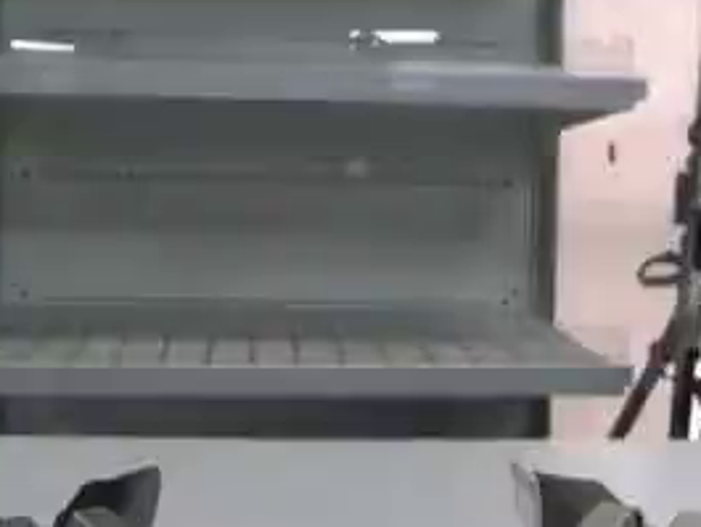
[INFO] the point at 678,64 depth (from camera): 1.639 m.
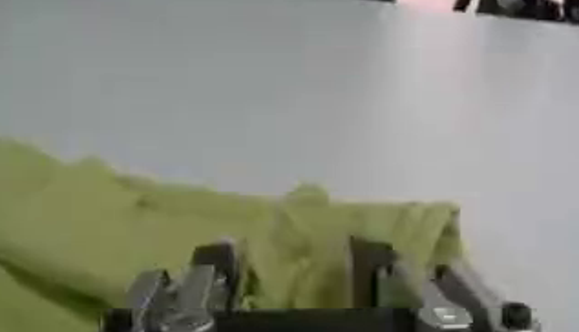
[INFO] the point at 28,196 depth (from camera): 0.277 m.
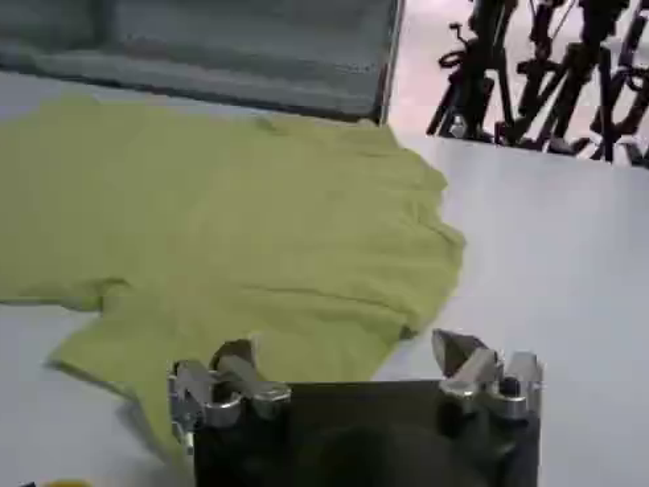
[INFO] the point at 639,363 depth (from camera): 0.274 m.
